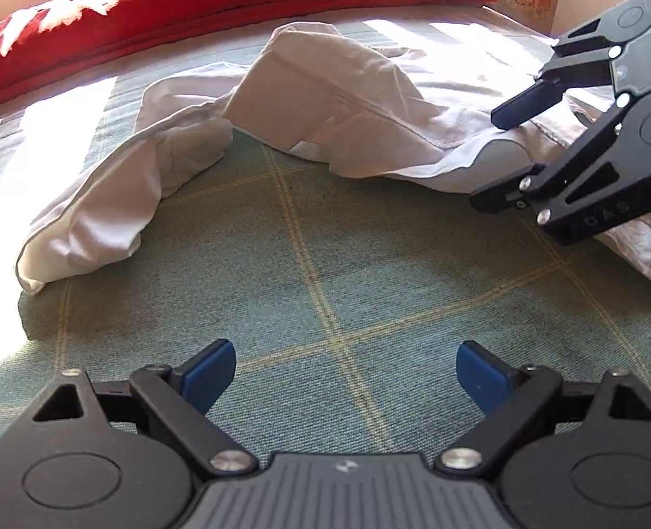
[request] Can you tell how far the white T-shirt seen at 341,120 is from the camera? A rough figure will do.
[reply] approx. 0.27 m
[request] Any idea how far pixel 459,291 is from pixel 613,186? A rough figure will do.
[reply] approx. 0.12 m
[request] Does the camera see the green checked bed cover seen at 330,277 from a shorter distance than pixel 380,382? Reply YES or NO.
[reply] NO
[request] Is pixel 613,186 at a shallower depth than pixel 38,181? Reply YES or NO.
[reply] YES
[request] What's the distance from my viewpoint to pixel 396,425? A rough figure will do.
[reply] approx. 0.16 m
